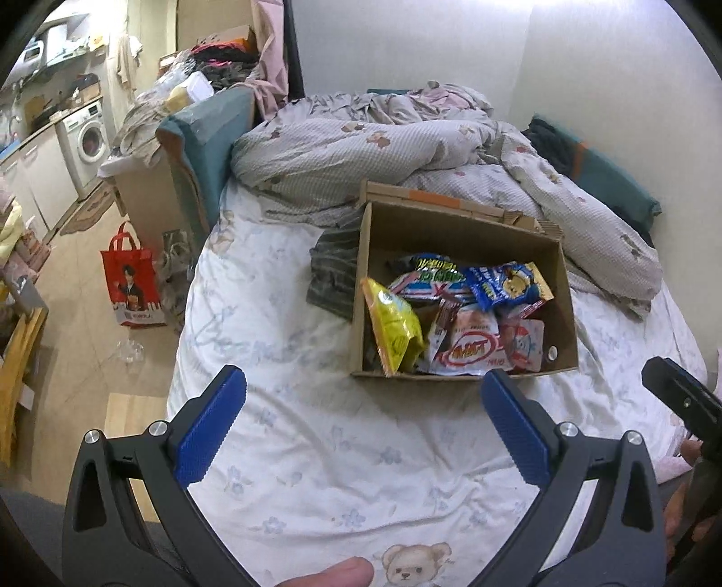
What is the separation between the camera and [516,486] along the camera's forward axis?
0.763ft

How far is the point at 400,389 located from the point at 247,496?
21.6cm

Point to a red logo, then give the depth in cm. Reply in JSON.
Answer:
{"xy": [469, 347], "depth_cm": 29.5}

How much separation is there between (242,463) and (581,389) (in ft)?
1.566

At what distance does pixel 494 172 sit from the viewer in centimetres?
61.7

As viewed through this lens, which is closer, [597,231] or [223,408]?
[223,408]

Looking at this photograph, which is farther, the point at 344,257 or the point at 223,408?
the point at 344,257

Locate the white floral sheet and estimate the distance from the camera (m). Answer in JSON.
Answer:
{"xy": [315, 451], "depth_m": 0.255}

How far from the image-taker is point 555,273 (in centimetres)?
32.8

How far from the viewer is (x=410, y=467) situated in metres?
0.253

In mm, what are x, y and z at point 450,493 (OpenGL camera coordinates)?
(95, -222, -232)

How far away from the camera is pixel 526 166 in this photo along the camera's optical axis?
0.598m

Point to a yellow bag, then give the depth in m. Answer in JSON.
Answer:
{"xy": [395, 327], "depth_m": 0.247}

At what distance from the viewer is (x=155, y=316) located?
2.509 feet

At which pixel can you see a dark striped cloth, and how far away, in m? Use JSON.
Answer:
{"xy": [334, 275], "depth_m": 0.380}

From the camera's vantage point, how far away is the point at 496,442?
27.5 centimetres

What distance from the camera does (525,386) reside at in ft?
1.085

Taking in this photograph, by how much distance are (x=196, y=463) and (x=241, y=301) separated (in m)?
0.342

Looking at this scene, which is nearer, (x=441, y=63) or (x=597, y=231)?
(x=597, y=231)

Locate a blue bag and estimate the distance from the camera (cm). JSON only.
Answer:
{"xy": [507, 284], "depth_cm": 31.6}

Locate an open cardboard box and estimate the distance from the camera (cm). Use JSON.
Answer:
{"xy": [469, 225], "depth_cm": 32.0}

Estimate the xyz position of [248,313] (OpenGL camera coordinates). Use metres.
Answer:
(-0.159, -0.033, -0.364)

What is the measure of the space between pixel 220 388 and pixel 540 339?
11.85 inches
